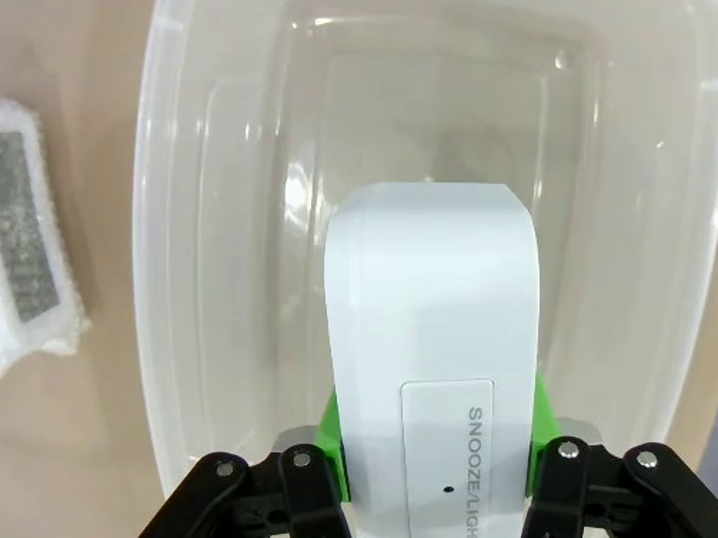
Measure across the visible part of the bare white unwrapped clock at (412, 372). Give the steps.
Physical size ≈ 4.7 cm
Opposite edges: (333, 372), (536, 372)
Size in the image = 536 - 333 = 203 px
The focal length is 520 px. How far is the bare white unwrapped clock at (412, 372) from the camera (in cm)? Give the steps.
Depth = focal length · physical size / size in the image = 520 · 4.7 / 203 = 12.0 cm
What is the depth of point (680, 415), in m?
0.309
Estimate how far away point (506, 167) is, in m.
0.269
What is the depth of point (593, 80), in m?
0.259
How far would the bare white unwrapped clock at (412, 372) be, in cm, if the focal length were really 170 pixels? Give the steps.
Depth = focal length · physical size / size in the image = 170 · 4.7 / 203 = 3.9 cm
